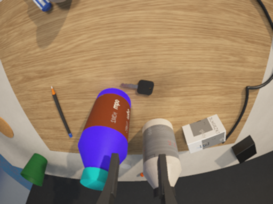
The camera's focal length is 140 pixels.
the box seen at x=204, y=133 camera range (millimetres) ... 220
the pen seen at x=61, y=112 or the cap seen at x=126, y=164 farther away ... cap
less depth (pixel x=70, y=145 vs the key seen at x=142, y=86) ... key seen at x=142, y=86
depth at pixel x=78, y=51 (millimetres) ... 177
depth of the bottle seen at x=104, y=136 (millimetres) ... 135
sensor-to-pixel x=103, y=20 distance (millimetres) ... 154
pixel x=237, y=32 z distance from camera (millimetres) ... 150
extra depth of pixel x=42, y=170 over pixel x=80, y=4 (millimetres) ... 188
